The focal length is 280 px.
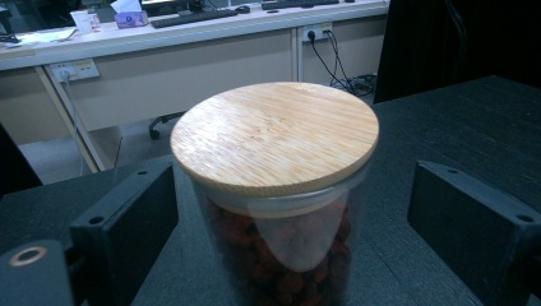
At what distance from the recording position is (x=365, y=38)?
5.321ft

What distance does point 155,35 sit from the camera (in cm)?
126.6

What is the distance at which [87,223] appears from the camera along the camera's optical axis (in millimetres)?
63

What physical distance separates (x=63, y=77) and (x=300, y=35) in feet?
3.762

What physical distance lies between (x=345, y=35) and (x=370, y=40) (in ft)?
0.604

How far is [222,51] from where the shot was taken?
1.409 meters

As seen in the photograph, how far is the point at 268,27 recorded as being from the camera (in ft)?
4.484

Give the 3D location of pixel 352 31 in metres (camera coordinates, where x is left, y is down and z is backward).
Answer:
(-0.466, -0.694, -1.567)

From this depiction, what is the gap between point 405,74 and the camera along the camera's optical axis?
1289mm

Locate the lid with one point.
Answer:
[274,137]

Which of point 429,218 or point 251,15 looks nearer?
point 429,218

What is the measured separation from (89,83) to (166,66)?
35.5cm

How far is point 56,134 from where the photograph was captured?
1.348 metres

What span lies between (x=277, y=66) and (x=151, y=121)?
107.0 cm

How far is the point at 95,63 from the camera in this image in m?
1.248

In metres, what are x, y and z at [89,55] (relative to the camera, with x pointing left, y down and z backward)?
(0.801, -0.434, -1.217)

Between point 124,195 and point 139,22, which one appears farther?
point 139,22

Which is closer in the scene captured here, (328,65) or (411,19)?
(411,19)
